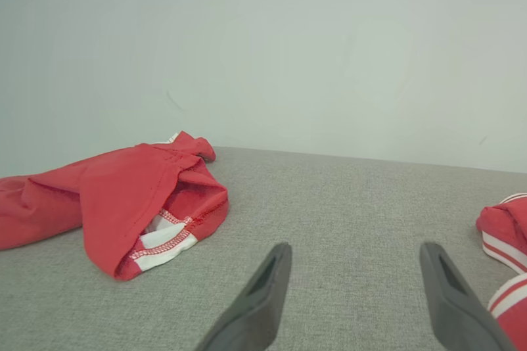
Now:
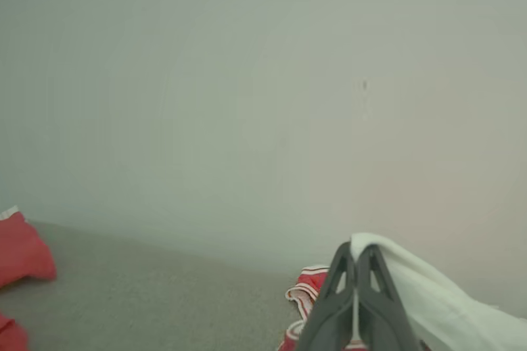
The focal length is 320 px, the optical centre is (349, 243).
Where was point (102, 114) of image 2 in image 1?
[210, 63]
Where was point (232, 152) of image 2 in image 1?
[310, 69]
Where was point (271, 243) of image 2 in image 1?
[357, 146]
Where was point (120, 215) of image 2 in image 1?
[238, 146]
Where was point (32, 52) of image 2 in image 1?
[153, 28]
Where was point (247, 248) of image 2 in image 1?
[338, 155]
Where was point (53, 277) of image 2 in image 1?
[212, 162]
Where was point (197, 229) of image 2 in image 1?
[296, 146]
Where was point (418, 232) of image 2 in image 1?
[493, 105]
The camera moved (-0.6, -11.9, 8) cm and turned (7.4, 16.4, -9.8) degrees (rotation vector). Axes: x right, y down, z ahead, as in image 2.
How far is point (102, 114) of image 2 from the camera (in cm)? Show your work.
In image 1: (210, 63)
Lens distortion: too large to triangulate
Depth ≈ 42.2 cm
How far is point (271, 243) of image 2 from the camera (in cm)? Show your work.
In image 1: (357, 146)
Lens distortion: small
Without the rotation = (357, 146) rotated by (-7.4, -16.4, 9.8) degrees = (278, 183)
Parallax in y = 183 − 243 = -60 px
Pixels from centre = 183 − 243 = -60 px
Depth = (focal length × move down − pixels from centre × move ahead) / parallax = (320 × (-11.9) − (-60) × 8) / (-60) = (-3808 − (-480)) / (-60) = -3328 / (-60) = 55.5 cm
